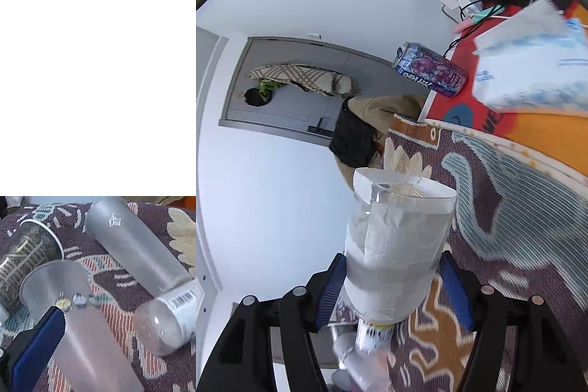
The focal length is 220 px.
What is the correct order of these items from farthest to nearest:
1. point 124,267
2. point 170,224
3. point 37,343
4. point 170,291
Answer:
point 170,224 > point 124,267 > point 170,291 > point 37,343

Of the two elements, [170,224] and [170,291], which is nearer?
[170,291]

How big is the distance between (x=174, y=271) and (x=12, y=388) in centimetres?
24.7

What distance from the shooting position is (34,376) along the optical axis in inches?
3.56

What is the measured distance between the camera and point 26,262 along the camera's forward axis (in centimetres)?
27.3

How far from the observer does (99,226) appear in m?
0.339

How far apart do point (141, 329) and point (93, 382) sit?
0.090 metres

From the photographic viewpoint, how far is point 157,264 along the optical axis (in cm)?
28.5

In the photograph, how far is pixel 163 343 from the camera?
228 millimetres

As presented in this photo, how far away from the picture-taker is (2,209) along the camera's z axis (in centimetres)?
159.2

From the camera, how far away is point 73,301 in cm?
21.8

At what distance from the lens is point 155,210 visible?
409 millimetres

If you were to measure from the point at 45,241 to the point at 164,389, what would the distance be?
235mm

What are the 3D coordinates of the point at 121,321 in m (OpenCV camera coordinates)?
(0.030, 0.036, 0.287)

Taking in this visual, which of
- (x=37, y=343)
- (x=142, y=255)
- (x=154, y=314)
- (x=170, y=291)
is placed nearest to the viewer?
(x=37, y=343)

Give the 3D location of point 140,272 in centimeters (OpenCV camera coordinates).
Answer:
(6.0, -3.0, 30.7)

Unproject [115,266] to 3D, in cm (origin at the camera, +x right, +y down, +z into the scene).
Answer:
(2.8, -4.5, 35.8)

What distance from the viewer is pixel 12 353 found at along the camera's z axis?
8.6 centimetres

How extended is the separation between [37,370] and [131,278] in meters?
0.265

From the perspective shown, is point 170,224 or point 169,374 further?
point 170,224

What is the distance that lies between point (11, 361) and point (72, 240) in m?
0.342

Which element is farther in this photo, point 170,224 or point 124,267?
point 170,224

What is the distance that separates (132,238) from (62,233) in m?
0.155
